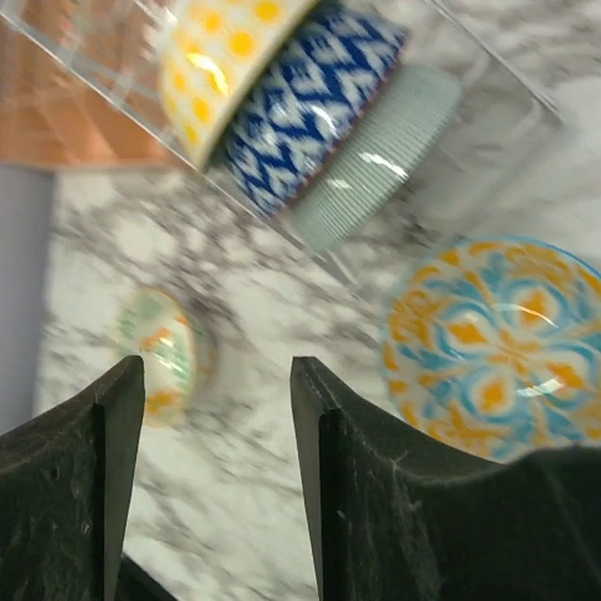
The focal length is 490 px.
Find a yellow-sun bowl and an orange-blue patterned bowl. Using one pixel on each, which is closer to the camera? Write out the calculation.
Yellow-sun bowl: at (219, 56), depth ≈ 20.0 cm
Orange-blue patterned bowl: at (507, 344), depth ≈ 28.5 cm
Depths: 20.0 < 28.5
Closer to the camera: yellow-sun bowl
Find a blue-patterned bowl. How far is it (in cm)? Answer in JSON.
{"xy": [307, 105], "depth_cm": 20.4}
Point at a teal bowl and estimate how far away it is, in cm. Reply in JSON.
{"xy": [376, 155], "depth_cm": 21.4}
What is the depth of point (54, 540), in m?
0.074
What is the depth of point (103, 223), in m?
0.589
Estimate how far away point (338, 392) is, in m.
0.109
